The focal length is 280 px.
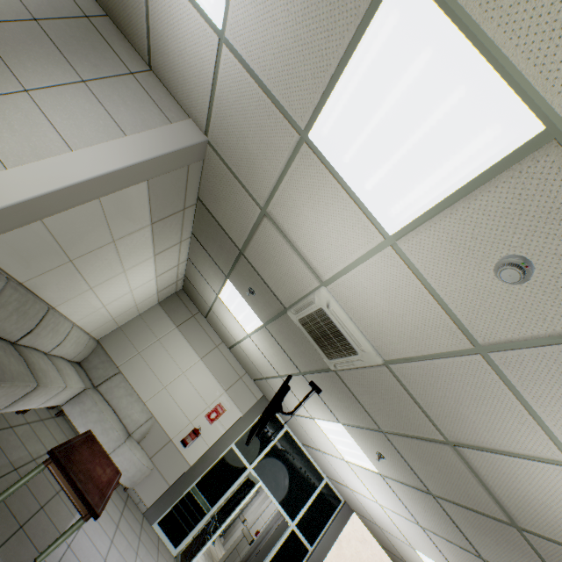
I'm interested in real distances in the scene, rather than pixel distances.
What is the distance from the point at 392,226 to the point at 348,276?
2.32 feet

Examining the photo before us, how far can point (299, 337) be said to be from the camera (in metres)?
3.96

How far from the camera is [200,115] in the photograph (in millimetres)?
2854

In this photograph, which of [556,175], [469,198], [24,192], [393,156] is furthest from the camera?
[24,192]

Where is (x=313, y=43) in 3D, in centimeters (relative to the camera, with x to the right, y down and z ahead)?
(19, -143, 169)

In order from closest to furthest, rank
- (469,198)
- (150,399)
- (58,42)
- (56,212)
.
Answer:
(469,198)
(56,212)
(58,42)
(150,399)

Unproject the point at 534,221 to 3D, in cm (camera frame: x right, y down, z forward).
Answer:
(125, -29, 139)

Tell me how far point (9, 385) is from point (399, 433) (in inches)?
165

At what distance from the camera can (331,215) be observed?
2.31m

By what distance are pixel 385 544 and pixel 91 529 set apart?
6349 mm

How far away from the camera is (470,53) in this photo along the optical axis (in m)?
1.23

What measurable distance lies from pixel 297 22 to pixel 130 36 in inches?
94.2

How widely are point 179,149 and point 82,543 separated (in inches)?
179

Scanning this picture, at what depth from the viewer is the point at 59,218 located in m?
2.58

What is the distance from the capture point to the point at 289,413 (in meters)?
4.18

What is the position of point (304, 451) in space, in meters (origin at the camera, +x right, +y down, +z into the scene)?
(0.59, 4.33, 7.12)

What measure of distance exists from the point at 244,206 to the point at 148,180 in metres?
1.03

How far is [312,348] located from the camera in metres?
3.84

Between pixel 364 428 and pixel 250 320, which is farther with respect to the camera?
pixel 250 320

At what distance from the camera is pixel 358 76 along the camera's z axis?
1.61 meters

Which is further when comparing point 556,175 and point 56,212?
point 56,212

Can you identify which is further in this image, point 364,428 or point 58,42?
point 364,428

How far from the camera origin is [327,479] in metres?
7.07
